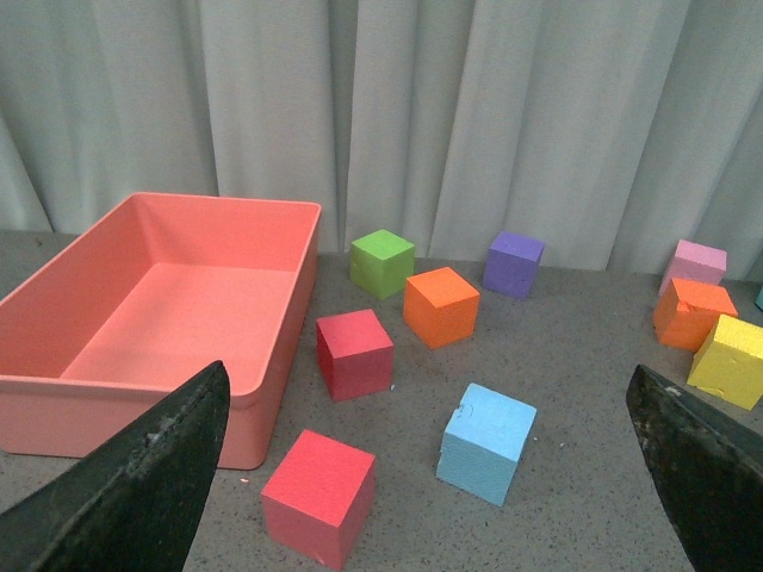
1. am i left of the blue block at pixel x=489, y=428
yes
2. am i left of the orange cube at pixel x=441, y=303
yes
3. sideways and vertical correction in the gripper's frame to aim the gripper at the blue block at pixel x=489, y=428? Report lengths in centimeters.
7.5 centimeters right, then 20.9 centimeters down
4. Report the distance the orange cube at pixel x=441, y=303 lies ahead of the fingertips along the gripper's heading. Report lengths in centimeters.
around 35.6 centimeters
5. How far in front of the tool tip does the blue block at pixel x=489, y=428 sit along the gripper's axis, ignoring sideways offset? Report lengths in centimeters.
around 18.9 centimeters
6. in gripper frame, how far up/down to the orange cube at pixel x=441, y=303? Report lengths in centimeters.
19.7 centimeters down
